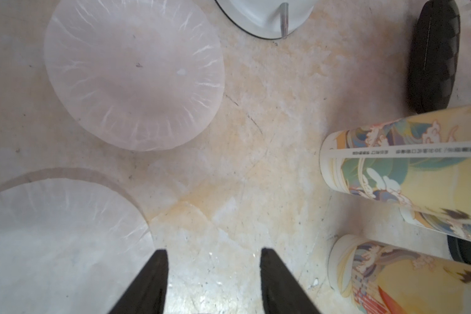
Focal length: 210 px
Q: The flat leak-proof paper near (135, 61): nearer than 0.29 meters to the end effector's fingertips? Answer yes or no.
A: yes
